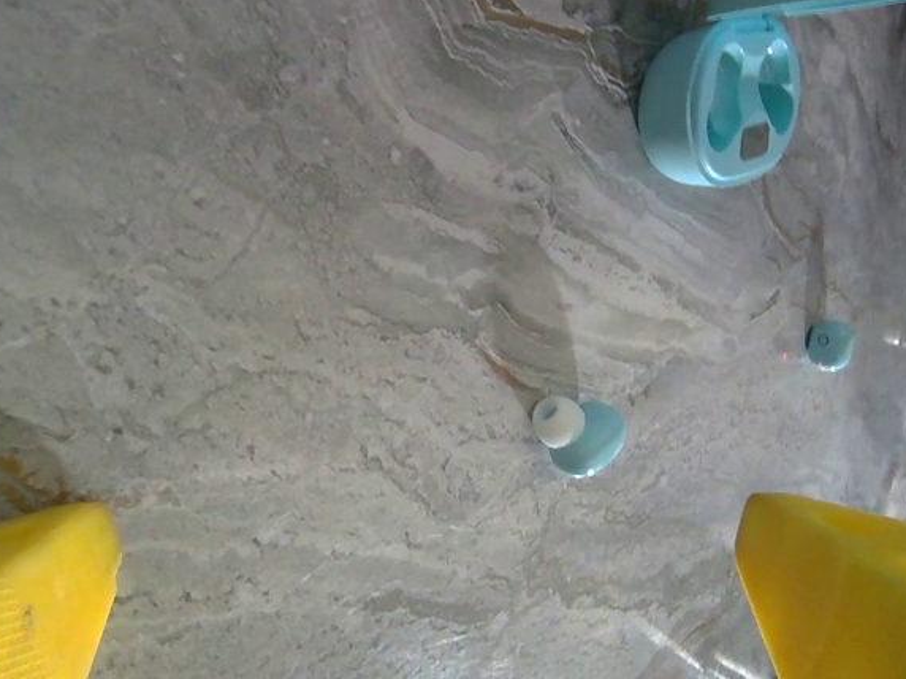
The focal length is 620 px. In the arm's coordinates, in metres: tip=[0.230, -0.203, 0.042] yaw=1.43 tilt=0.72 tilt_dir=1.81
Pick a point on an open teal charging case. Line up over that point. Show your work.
Open teal charging case: at (716, 103)
Where the gripper would land: (318, 461)
Gap right in the image: about 0.105 m
Gap up in the image: about 0.069 m
Image right, in the arm's axes = (cos(yaw), sin(yaw)) = (cos(1.43), sin(1.43)) = (0.140, 0.990)
Image up, in the arm's axes = (-sin(yaw), cos(yaw)) = (-0.990, 0.140)
Move = gap right * image right + gap up * image up = 0.105 * (0.140, 0.990) + 0.069 * (-0.990, 0.140) = (-0.054, 0.114) m
Goal = tip + move = (0.230, -0.203) + (-0.054, 0.114) = (0.176, -0.089) m
Length of the move = sqrt((-0.054)^2 + 0.114^2) = 0.126 m
Lined up before the move (within 0.02 m)? 0.126 >= 0.02, so no
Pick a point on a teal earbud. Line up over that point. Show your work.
Teal earbud: at (582, 434)
Where the gripper would land: (318, 461)
Gap right in the image: about 0.066 m
Gap up in the image: about -0.009 m (measured in the arm's xy plane; from this camera angle, the point appears above the landing spot)
Image right, in the arm's axes = (cos(yaw), sin(yaw)) = (cos(1.43), sin(1.43)) = (0.140, 0.990)
Image up, in the arm's axes = (-sin(yaw), cos(yaw)) = (-0.990, 0.140)
Move = gap right * image right + gap up * image up = 0.066 * (0.140, 0.990) + (-0.009) * (-0.990, 0.140) = (0.018, 0.064) m
Goal = tip + move = (0.230, -0.203) + (0.018, 0.064) = (0.248, -0.139) m
Length of the move = sqrt(0.018^2 + 0.064^2) = 0.066 m
Lined up before the move (within 0.02 m)? 0.066 >= 0.02, so no
